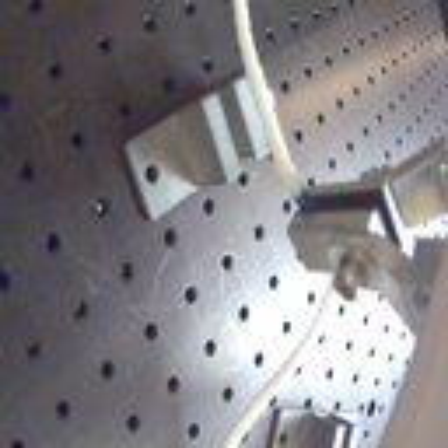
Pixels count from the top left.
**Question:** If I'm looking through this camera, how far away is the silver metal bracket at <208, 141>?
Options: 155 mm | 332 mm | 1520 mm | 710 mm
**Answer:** 155 mm

